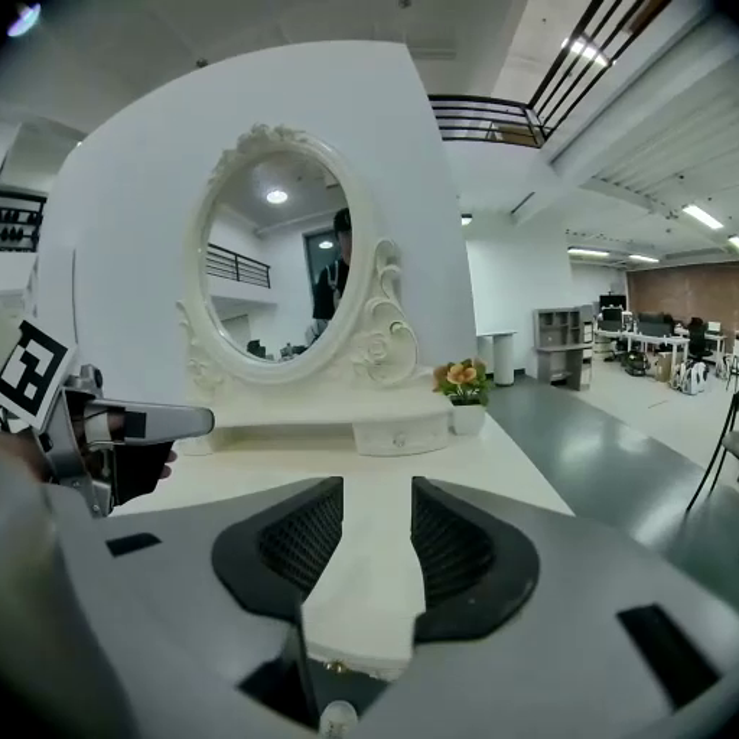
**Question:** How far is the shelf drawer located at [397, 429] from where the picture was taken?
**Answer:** 36.4 cm

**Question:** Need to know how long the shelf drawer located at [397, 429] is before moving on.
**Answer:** 17.2 cm

